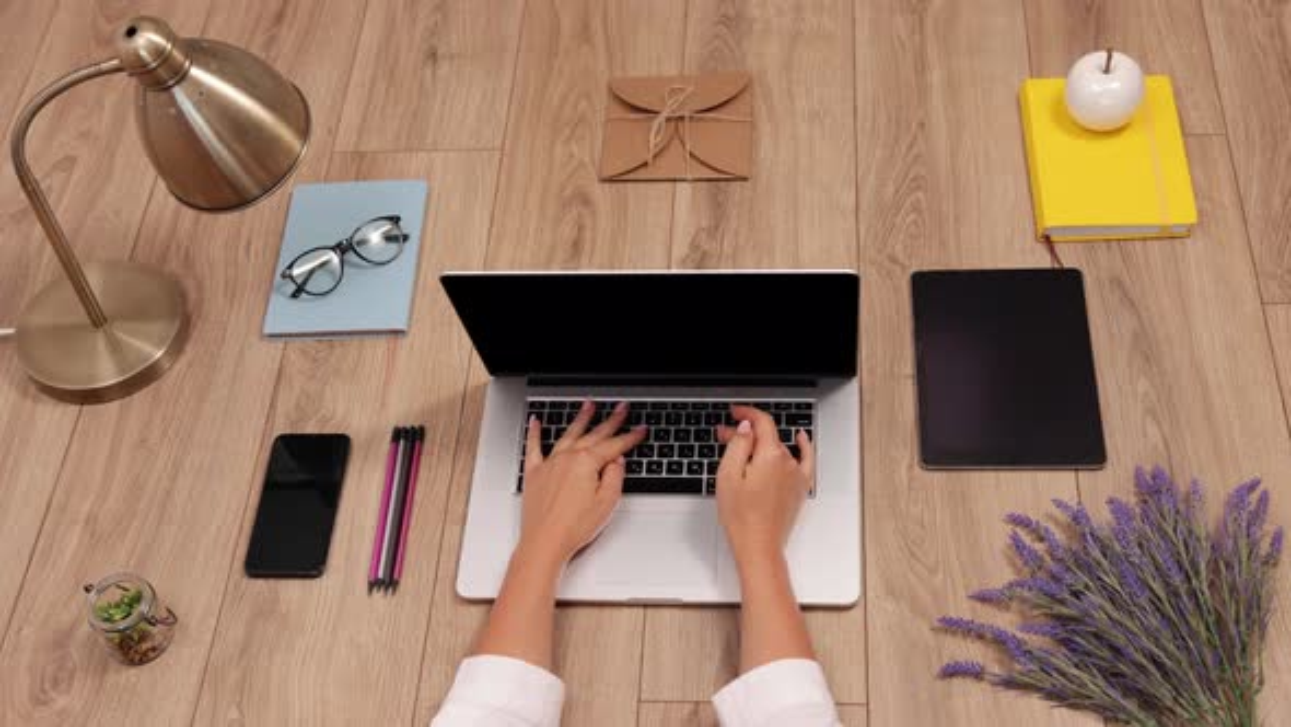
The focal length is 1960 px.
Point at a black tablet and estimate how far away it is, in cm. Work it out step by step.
Position in the image: (1005, 371)
Edges: (966, 270), (1042, 467)
Span in the image = √((1042 - 966)² + (467 - 270)²) = 211 px
Physical span ≈ 19.9 cm
Distance from the camera = focal length × physical span / span in the image = 1960 × 19.9 / 211 = 184.9 cm
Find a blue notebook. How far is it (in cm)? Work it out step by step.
Position in the image: (359, 279)
Edges: (309, 336), (388, 182)
Span in the image = √((388 - 309)² + (336 - 182)²) = 173 px
Physical span ≈ 17.4 cm
Distance from the camera = focal length × physical span / span in the image = 1960 × 17.4 / 173 = 197.1 cm
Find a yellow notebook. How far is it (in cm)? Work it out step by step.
Position in the image: (1106, 169)
Edges: (1022, 130), (1195, 202)
Span in the image = √((1195 - 1022)² + (202 - 130)²) = 187 px
Physical span ≈ 18.4 cm
Distance from the camera = focal length × physical span / span in the image = 1960 × 18.4 / 187 = 192.9 cm
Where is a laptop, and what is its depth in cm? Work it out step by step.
Position in the image: (681, 412)
Edges: (489, 395), (856, 439)
Span in the image = √((856 - 489)² + (439 - 395)²) = 370 px
Physical span ≈ 34.0 cm
Distance from the camera = focal length × physical span / span in the image = 1960 × 34.0 / 370 = 180.1 cm
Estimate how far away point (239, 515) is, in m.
1.877
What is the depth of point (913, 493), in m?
1.810
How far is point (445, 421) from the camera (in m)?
1.902
